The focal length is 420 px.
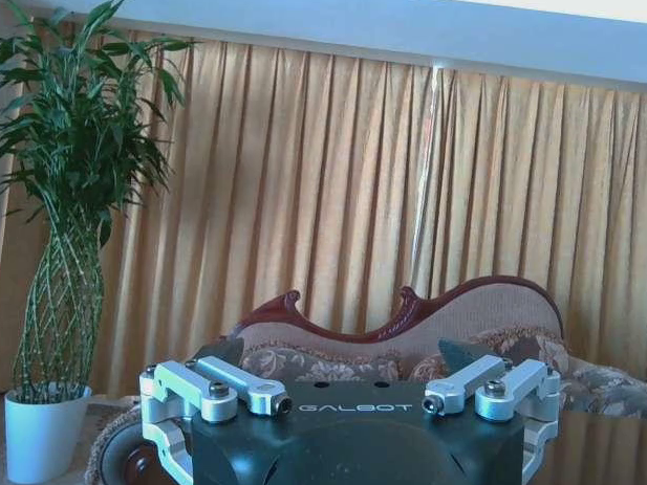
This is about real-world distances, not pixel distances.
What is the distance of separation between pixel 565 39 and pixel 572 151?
869mm

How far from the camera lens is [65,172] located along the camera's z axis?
1.744m

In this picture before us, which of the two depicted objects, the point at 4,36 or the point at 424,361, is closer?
the point at 424,361

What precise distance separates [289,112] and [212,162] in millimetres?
575

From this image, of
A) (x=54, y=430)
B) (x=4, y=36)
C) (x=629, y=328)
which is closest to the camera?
(x=54, y=430)

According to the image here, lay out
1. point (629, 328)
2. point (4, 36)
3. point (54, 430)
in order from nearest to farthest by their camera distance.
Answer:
point (54, 430), point (4, 36), point (629, 328)

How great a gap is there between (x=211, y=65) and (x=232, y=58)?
0.138m

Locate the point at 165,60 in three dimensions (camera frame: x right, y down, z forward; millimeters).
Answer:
(-983, -1134, 2568)

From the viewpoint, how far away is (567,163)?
2672 mm

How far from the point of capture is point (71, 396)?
1.846 m

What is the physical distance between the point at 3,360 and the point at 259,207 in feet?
5.909

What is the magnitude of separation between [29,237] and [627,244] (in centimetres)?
378.1

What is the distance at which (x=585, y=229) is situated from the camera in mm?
2675

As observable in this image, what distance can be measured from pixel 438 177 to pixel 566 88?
104.5 centimetres

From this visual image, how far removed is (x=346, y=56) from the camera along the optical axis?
8.553ft

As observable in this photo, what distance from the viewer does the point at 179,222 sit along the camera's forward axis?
2535 millimetres

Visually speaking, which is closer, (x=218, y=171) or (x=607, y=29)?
(x=607, y=29)

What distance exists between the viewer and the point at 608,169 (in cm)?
267.5

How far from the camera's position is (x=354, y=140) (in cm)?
260.1

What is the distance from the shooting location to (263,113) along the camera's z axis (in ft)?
8.473

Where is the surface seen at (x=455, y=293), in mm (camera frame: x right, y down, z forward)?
(657, 256, 2052)

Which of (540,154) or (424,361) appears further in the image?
(540,154)

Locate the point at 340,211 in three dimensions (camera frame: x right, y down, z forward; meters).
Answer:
(0.104, -0.194, 2.566)
